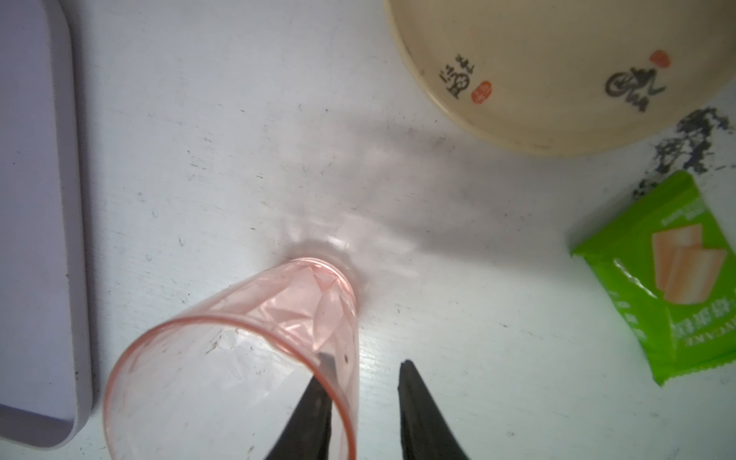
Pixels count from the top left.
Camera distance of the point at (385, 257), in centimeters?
13.9
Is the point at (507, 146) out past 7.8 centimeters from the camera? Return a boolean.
True
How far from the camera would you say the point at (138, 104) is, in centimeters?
13.7
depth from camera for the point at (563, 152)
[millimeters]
105
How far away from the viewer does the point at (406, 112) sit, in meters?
0.126
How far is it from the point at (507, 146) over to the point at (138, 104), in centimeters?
18.5
